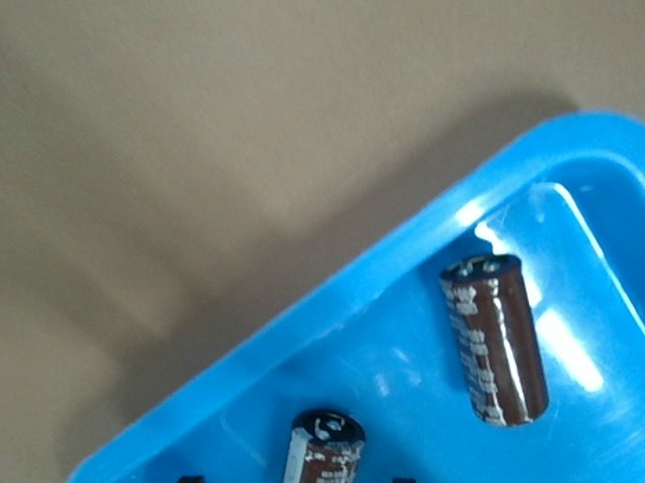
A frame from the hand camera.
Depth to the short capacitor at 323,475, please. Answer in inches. 8.2
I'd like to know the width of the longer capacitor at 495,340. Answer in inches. 1.1
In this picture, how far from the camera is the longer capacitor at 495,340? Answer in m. 0.191
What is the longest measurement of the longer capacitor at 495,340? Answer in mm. 65
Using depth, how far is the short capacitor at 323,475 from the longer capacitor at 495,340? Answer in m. 0.083
